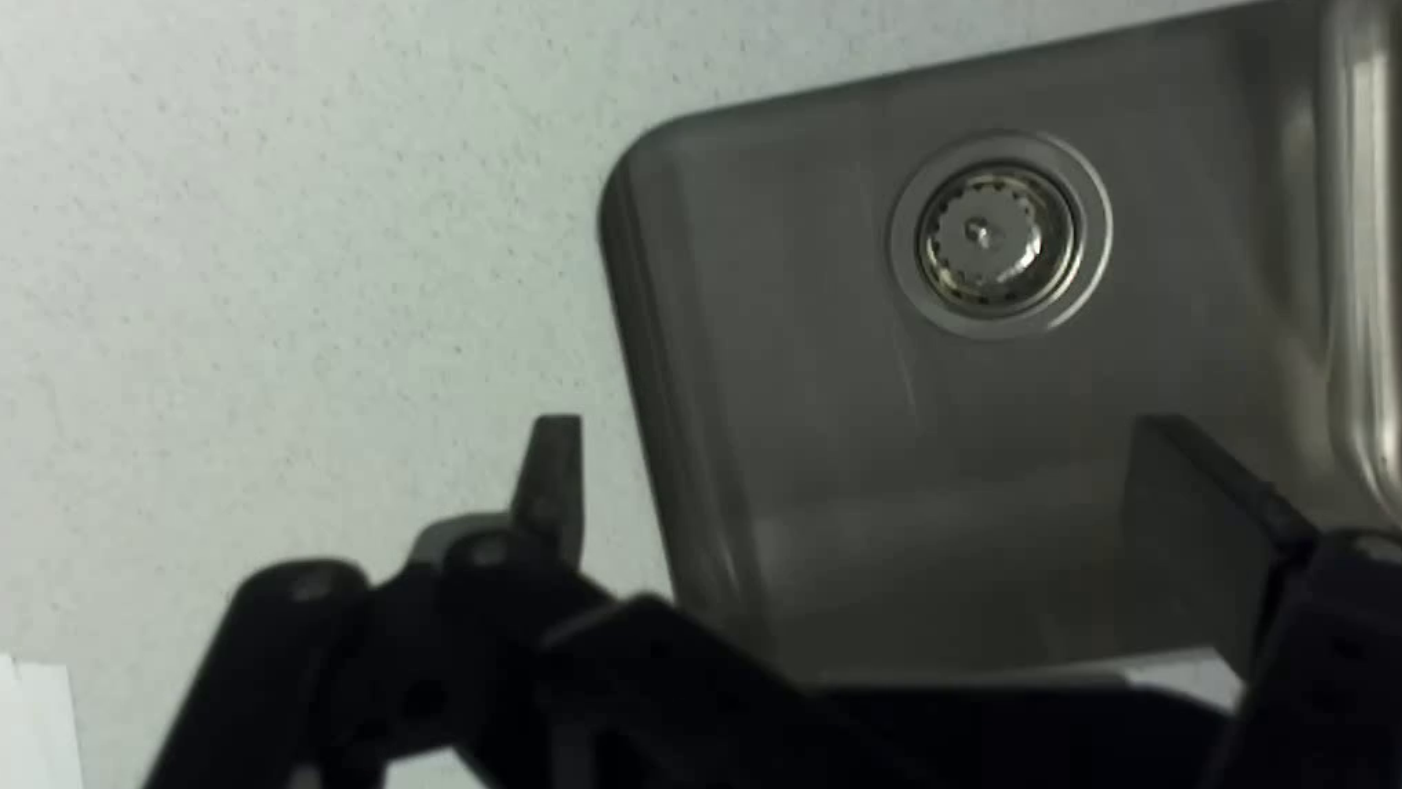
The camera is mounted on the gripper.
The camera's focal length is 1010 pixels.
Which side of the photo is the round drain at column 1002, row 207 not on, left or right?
left
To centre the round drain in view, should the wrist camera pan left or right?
right
